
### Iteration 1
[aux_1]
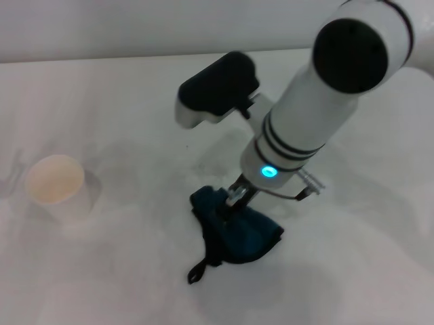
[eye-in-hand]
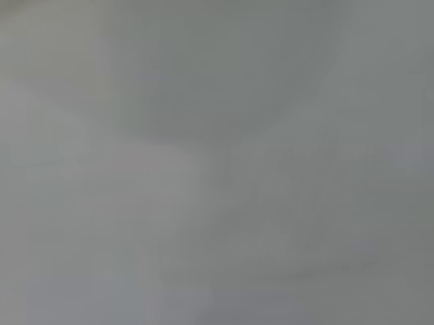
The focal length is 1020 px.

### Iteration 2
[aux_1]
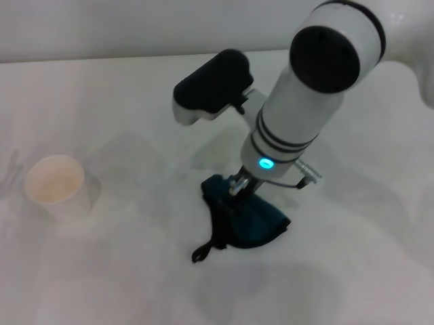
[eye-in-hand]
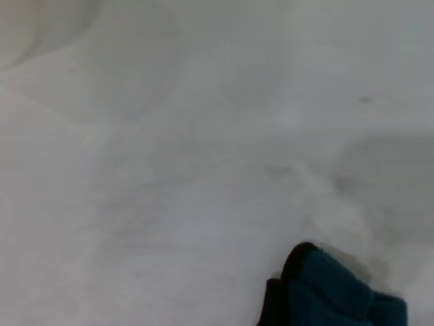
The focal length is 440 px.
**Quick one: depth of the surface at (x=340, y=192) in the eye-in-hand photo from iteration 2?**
22.0 centimeters

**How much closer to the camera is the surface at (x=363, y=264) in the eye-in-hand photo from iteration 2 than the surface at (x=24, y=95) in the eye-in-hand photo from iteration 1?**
4.3 centimeters

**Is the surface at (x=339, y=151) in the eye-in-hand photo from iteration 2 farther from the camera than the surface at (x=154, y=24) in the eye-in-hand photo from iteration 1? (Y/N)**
N

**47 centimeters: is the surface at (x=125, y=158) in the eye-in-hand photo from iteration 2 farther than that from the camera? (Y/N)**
N

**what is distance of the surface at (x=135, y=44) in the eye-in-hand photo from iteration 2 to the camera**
23.2 centimeters

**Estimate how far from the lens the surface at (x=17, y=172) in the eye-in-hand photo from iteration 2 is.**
23.6 centimeters

